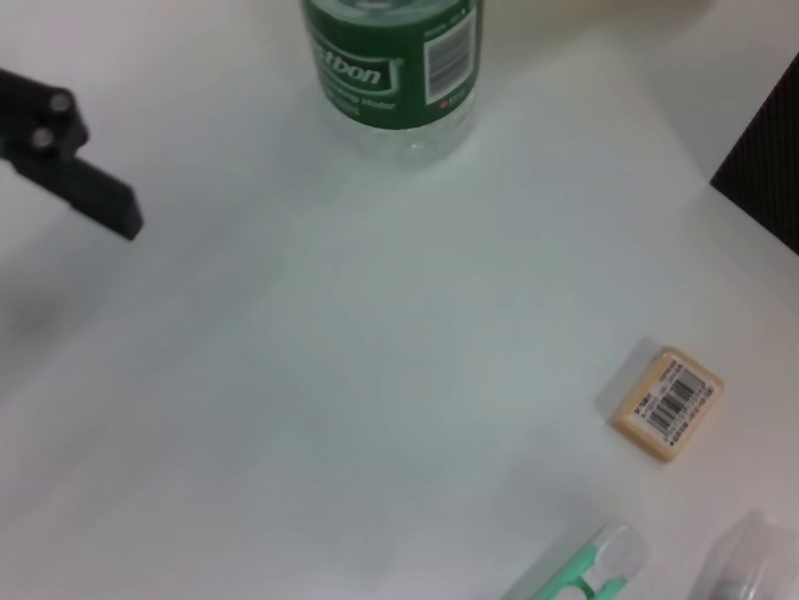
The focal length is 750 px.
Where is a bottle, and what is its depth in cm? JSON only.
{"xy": [390, 69], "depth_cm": 23.3}
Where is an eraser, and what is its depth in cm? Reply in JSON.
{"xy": [668, 403], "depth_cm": 24.7}
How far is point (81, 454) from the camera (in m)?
0.26
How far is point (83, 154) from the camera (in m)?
0.30
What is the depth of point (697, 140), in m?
0.29
